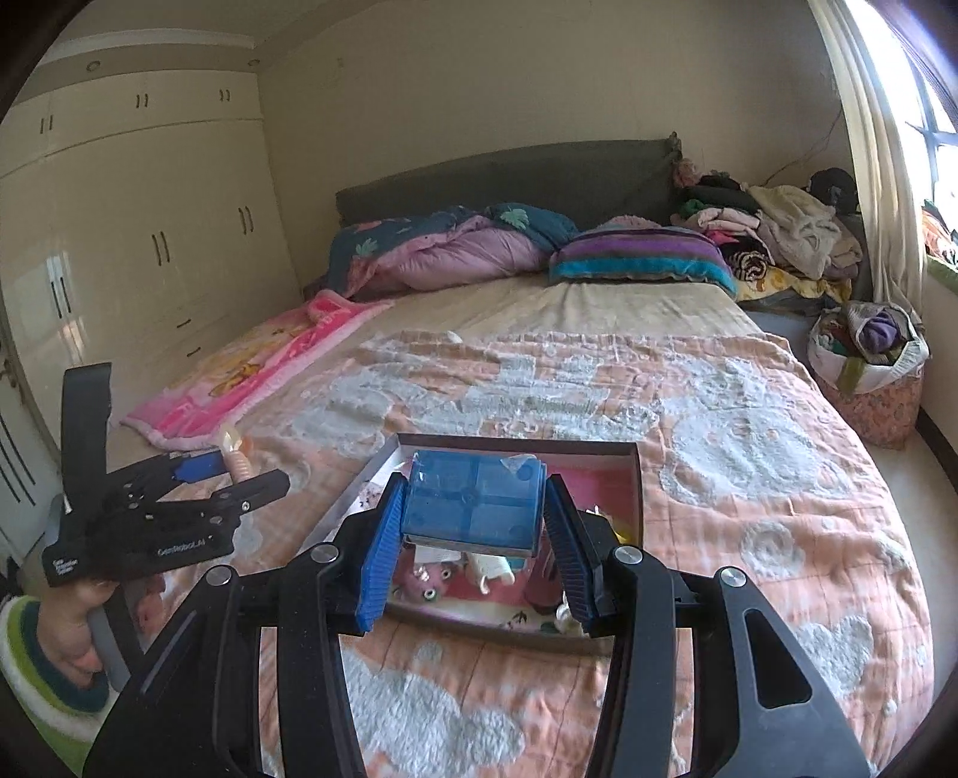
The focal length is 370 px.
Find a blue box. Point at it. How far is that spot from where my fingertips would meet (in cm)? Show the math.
Where the fingertips would meet: at (479, 494), depth ≈ 12.9 cm
Blue box: at (480, 503), depth ≈ 11.1 cm
Forward = object depth − fingertip depth = 11.1 − 12.9 = -1.8 cm
Right of the fingertips ≈ 0.0 cm
Down from the fingertips ≈ -0.2 cm
Distance = √(forward² + right² + down²) = √((-1.8)² + 0.0² + (-0.2)²) = 1.8 cm
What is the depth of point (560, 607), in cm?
23.0
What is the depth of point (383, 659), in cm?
23.6
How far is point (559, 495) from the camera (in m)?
0.104
